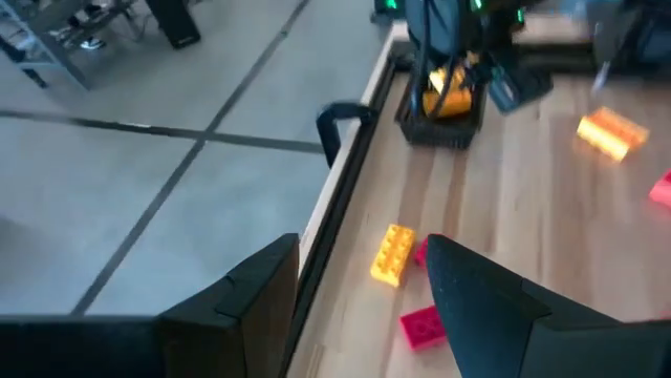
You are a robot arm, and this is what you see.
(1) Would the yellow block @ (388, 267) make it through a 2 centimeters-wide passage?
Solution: no
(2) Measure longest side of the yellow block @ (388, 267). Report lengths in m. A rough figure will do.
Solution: It's 0.07 meters long.
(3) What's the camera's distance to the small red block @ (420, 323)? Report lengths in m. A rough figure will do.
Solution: 0.33 meters, roughly.
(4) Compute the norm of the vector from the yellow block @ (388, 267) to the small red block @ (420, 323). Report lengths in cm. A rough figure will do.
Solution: Around 7 centimeters.
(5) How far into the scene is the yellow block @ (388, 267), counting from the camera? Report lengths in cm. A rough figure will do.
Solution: About 38 centimeters.
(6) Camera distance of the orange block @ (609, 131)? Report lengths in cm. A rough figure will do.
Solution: Roughly 43 centimeters.
